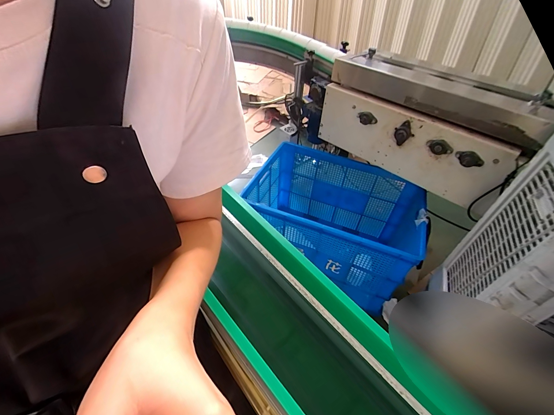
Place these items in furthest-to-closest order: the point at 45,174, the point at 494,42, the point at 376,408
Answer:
the point at 494,42 > the point at 376,408 > the point at 45,174

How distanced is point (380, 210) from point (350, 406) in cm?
124.0

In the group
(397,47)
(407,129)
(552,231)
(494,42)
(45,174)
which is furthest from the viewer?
(397,47)

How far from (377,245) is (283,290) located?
68.1cm

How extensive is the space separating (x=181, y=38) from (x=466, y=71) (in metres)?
2.12

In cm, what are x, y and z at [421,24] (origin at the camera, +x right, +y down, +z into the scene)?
(105.1, -132.8, 191.5)

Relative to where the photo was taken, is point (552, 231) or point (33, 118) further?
point (552, 231)

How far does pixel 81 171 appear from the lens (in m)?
0.15

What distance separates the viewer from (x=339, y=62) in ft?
3.65

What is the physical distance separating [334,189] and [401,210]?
0.36 metres

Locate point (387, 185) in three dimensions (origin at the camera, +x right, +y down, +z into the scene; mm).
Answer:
(565, -111, 1345)

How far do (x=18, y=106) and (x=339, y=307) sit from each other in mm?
360

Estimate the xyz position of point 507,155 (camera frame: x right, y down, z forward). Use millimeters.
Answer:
(692, -155, 791)

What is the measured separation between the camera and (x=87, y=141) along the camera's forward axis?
5.86 inches

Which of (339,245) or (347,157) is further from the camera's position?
(347,157)

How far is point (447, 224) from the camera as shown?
49.42 inches

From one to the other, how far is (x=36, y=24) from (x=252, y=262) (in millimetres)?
392

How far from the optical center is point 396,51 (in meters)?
2.08

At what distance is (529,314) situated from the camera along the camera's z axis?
0.57m

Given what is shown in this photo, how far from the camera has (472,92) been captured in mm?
998

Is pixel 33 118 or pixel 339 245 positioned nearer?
pixel 33 118

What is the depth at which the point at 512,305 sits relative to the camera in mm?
598

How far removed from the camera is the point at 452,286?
927 mm
